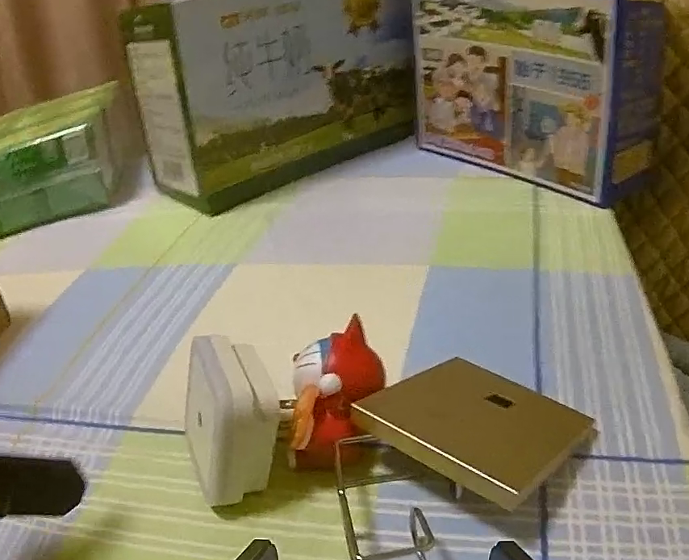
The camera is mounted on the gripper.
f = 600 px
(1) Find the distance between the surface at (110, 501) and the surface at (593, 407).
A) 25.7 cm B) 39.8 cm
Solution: A) 25.7 cm
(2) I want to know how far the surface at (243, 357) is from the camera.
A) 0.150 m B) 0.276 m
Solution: B) 0.276 m
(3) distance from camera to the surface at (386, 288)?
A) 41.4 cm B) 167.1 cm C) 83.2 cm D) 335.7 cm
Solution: A) 41.4 cm
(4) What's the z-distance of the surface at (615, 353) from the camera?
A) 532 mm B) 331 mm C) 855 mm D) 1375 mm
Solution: B) 331 mm
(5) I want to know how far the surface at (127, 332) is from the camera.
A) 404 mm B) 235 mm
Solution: A) 404 mm
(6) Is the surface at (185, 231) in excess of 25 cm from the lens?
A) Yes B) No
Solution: A) Yes
